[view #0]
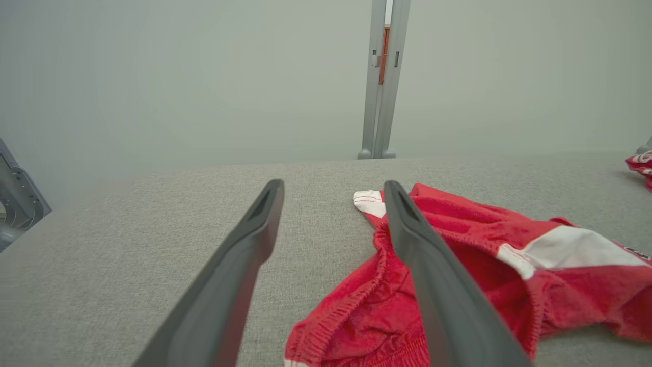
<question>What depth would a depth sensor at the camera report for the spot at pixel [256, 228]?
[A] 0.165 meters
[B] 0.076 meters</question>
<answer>B</answer>
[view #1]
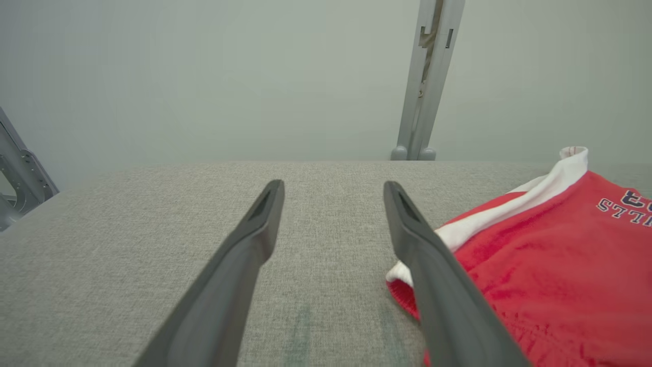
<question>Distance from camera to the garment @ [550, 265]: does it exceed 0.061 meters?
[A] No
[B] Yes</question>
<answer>B</answer>
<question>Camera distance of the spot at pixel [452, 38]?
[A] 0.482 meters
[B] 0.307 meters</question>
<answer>A</answer>
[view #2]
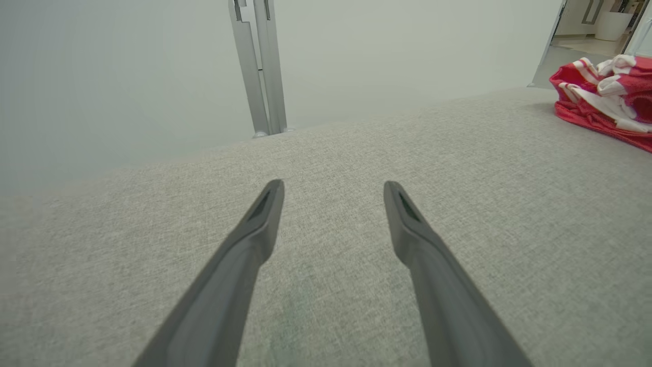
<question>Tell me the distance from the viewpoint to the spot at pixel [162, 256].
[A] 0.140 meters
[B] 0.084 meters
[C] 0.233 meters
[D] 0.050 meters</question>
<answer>A</answer>
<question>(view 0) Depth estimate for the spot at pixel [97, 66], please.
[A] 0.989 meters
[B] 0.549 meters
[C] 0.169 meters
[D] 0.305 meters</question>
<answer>B</answer>
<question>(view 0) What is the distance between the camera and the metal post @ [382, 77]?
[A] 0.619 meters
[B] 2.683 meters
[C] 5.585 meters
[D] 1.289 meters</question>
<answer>A</answer>
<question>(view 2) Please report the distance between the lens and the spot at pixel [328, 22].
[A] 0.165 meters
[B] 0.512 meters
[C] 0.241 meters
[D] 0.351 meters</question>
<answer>B</answer>
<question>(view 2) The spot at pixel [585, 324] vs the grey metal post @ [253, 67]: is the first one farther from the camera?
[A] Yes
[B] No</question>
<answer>B</answer>
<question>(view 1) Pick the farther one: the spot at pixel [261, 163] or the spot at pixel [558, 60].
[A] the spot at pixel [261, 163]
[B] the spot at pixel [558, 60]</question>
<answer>B</answer>
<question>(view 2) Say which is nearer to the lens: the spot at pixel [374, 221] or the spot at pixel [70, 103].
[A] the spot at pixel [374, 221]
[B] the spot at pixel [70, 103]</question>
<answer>A</answer>
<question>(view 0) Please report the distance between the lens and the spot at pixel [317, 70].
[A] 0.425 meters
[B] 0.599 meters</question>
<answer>B</answer>
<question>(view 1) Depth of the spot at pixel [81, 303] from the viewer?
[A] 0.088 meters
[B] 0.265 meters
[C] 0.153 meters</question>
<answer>C</answer>
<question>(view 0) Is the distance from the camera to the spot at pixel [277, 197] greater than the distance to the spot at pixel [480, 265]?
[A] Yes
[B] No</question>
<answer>B</answer>
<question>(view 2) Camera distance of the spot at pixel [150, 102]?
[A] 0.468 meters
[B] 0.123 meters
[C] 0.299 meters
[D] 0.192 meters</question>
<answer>A</answer>
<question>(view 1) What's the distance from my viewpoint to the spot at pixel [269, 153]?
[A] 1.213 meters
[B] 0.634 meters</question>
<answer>B</answer>
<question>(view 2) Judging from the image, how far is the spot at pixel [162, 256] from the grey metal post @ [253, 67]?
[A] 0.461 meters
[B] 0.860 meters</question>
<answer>A</answer>
